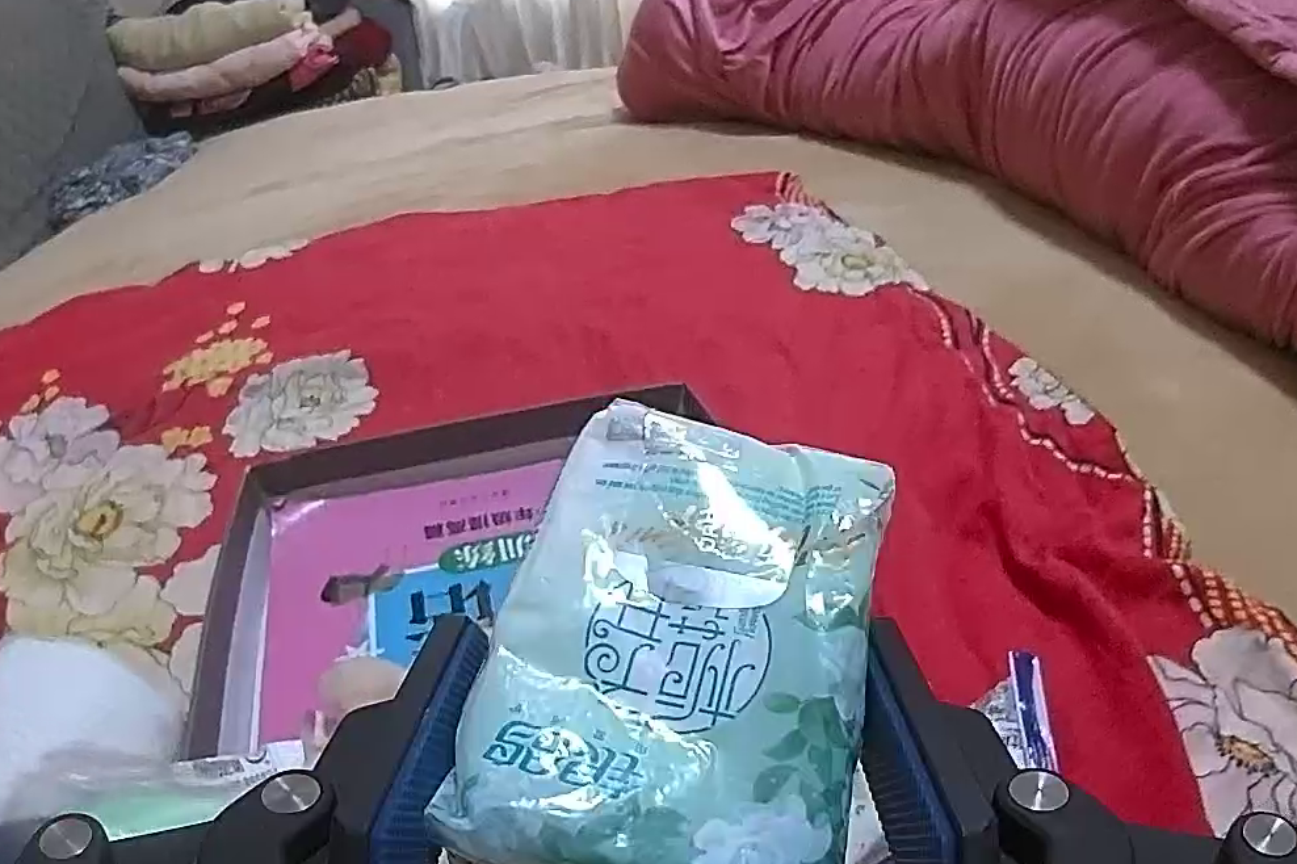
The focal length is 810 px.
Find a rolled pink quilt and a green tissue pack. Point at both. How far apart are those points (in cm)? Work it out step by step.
Rolled pink quilt: pixel (1148, 142), depth ≈ 52.3 cm
Green tissue pack: pixel (675, 680), depth ≈ 9.5 cm
Offset across the image ≈ 44.3 cm
Depth offset = 52.3 - 9.5 = 42.8 cm
Straight-line distance = √(offset across the image² + depth offset²) = √(44.3² + 42.8²) = 61.6 cm
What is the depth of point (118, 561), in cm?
34.1
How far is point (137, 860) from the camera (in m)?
0.061
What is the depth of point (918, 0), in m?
0.858
